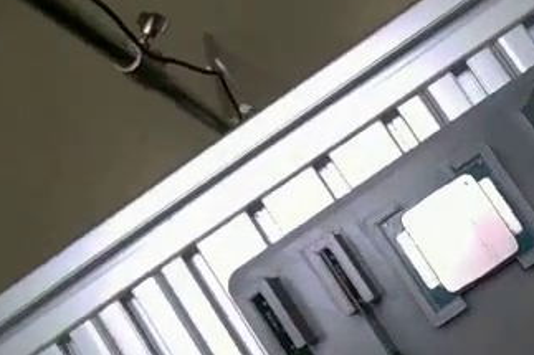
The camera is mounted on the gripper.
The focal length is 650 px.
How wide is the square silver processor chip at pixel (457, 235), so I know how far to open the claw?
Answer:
I'd say 4.9 cm.
